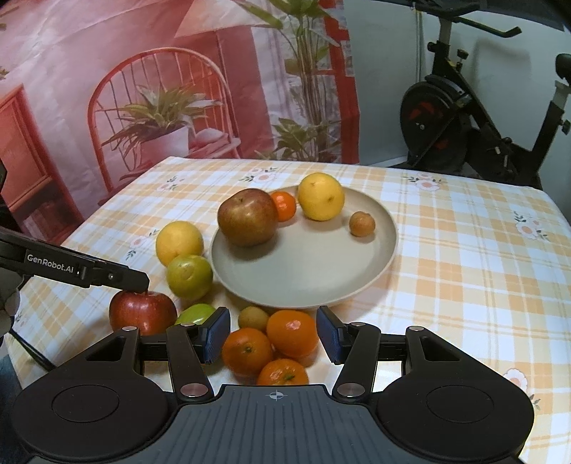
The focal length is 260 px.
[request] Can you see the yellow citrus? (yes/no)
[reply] yes
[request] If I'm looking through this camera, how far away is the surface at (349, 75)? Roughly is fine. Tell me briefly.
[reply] Estimated at 0.80 meters.
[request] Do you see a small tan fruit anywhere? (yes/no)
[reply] yes
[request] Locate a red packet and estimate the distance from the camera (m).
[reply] I can't find the red packet in this picture.
